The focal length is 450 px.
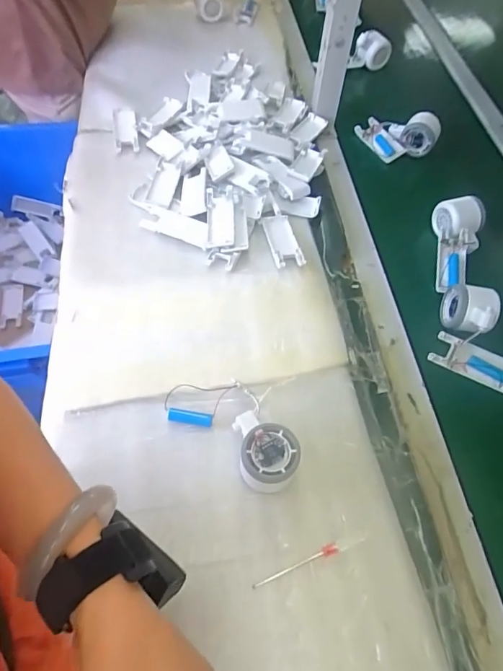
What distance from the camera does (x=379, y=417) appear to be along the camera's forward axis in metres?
0.531

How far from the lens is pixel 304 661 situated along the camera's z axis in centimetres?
39.6

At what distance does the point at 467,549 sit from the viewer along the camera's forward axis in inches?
18.07

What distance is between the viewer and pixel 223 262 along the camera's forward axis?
63.0 centimetres

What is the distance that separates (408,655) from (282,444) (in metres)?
0.212

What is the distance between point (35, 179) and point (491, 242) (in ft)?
3.706

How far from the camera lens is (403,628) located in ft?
1.355

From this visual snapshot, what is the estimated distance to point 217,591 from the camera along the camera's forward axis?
0.425m

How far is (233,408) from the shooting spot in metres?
0.517

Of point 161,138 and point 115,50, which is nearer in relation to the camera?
point 161,138

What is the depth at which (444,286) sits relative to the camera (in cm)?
64.9

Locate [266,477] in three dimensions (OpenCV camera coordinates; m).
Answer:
(0.014, 0.136, 0.435)

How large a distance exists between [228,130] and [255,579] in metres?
0.675

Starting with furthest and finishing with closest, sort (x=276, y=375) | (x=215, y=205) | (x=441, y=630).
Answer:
(x=215, y=205)
(x=276, y=375)
(x=441, y=630)

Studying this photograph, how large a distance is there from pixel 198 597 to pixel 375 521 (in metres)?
0.189

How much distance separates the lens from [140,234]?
0.649 meters

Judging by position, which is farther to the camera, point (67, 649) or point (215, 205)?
point (215, 205)

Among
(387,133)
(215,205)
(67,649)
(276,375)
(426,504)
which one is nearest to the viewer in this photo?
(67,649)

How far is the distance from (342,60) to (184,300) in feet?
1.695

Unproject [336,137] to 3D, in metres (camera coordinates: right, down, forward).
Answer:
(0.159, -0.369, 0.846)

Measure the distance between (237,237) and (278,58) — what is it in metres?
0.582

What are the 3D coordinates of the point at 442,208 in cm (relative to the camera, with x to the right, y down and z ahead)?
(29.2, -19.4, 69.4)

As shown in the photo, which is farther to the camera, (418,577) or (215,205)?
(215,205)
